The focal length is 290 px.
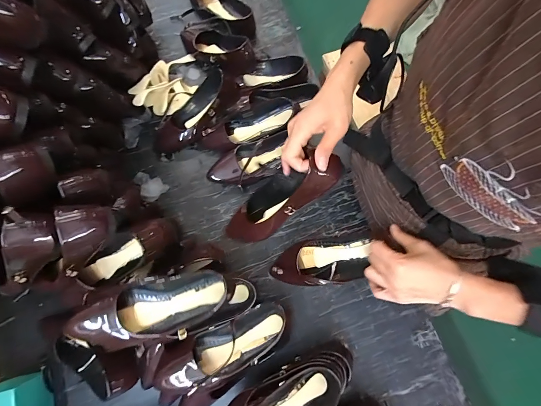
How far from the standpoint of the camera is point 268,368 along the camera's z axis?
0.55 m

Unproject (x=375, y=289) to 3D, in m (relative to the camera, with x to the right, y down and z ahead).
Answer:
(0.154, 0.127, 0.430)

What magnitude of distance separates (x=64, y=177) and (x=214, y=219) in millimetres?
307

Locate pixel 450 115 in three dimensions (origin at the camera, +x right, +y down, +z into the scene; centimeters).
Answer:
(15.5, -7.6, 25.0)

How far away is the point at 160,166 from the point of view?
660 millimetres

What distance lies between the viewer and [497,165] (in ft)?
0.74

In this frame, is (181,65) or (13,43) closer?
(13,43)

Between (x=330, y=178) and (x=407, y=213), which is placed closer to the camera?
(x=330, y=178)

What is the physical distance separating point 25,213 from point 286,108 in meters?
0.51

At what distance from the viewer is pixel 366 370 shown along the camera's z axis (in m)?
0.58

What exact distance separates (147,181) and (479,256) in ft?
2.08

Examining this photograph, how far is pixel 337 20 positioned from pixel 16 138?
1709 millimetres

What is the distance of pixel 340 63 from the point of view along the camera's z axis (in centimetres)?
36.2

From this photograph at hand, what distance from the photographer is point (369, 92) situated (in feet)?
1.31

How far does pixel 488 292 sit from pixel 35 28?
2.178 feet

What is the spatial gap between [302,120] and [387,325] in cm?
47.8

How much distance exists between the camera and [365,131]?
0.53 m

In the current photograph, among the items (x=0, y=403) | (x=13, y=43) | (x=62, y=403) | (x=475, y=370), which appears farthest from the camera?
(x=475, y=370)

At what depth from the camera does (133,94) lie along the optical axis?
0.62 metres

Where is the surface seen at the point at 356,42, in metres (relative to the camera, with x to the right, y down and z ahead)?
(0.107, -0.201, 0.355)

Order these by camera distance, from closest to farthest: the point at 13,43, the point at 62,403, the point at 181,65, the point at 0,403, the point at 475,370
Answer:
the point at 13,43 → the point at 0,403 → the point at 62,403 → the point at 181,65 → the point at 475,370

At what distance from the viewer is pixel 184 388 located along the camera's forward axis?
460 mm

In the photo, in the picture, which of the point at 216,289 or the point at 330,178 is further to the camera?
the point at 216,289
